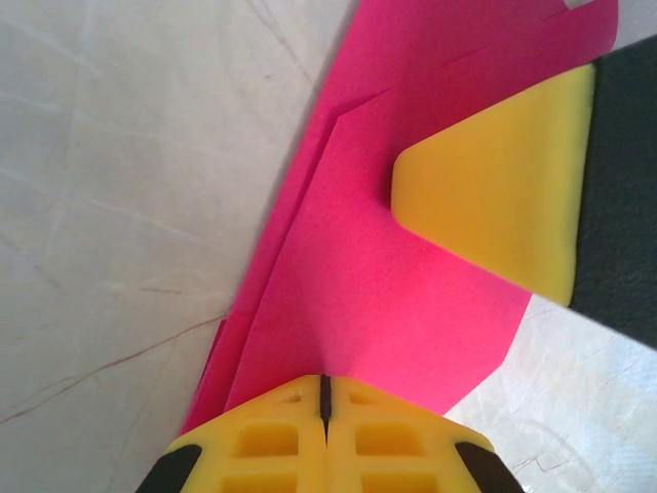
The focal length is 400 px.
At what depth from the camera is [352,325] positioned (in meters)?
0.09

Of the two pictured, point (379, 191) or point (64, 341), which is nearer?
point (64, 341)

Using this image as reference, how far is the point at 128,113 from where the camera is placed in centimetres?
6.1

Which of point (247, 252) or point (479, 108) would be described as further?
point (479, 108)

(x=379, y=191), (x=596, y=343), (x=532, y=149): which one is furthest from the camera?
(x=596, y=343)

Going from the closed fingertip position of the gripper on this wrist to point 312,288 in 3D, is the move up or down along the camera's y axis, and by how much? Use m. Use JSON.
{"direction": "up", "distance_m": 0.027}

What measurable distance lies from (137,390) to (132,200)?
0.114 feet

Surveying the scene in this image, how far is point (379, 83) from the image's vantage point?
81 mm

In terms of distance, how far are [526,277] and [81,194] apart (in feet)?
0.23

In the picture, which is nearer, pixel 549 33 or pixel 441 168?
pixel 441 168

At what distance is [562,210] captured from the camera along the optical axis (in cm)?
5.8

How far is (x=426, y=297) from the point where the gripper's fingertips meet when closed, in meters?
0.04

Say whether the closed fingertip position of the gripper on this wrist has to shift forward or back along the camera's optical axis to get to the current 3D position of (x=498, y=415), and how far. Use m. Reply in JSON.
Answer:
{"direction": "forward", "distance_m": 0.050}

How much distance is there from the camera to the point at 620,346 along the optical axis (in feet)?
0.61

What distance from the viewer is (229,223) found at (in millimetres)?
73

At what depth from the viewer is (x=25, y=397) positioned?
0.209 feet

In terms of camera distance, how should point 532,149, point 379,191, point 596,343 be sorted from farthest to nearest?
point 596,343
point 379,191
point 532,149

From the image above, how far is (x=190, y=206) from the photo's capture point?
0.07 metres

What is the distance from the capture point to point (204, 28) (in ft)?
0.21

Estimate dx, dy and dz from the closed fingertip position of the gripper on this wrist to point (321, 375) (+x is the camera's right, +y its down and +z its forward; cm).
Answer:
(-0.1, -0.7, -0.2)

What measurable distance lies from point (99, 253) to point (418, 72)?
7.1 cm

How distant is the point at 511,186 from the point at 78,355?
2.97 inches

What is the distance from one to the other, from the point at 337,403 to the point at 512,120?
58 millimetres

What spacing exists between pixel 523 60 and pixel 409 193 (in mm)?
53

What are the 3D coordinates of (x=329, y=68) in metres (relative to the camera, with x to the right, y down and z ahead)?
(0.001, -0.034, 0.076)

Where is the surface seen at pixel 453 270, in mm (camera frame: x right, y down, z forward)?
(35, 6, 107)

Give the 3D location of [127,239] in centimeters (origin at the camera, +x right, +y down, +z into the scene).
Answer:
(-3.2, -0.1, 6.5)
